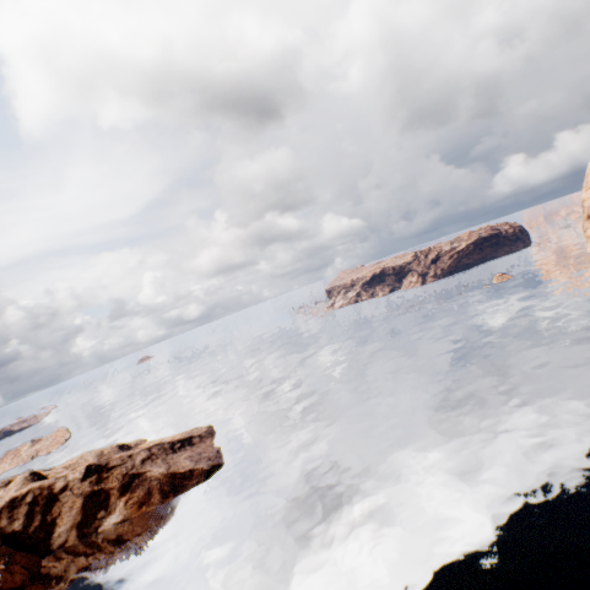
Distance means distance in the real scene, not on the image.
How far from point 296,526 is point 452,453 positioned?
21101mm

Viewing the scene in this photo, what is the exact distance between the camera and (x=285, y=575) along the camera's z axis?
38438 mm

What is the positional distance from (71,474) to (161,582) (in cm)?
3107

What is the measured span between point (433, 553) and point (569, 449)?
19492mm

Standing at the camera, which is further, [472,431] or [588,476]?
[472,431]

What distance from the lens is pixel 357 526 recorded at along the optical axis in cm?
4150

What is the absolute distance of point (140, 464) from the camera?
6706cm

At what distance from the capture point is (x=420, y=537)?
121 ft

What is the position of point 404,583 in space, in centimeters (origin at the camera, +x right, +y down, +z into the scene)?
(942, 2499, 3267)

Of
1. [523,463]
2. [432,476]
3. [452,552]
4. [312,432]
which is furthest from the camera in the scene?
[312,432]

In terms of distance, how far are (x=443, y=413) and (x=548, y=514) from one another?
24130mm

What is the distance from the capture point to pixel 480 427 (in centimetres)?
5118

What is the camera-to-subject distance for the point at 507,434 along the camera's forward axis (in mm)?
47443

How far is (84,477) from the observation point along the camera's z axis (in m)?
64.9

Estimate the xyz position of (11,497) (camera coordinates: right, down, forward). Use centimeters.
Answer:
(-4600, 3318, 6347)

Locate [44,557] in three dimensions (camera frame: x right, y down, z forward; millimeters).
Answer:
(-38815, 41019, 60150)

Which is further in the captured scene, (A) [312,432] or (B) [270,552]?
(A) [312,432]

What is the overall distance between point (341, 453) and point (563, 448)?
28558mm

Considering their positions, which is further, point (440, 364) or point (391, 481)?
point (440, 364)

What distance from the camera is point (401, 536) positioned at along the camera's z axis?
37837mm

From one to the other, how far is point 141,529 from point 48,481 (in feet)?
65.3

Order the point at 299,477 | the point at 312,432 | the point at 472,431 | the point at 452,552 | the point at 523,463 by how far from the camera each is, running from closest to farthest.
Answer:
the point at 452,552 → the point at 523,463 → the point at 472,431 → the point at 299,477 → the point at 312,432

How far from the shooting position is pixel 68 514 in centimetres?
6273
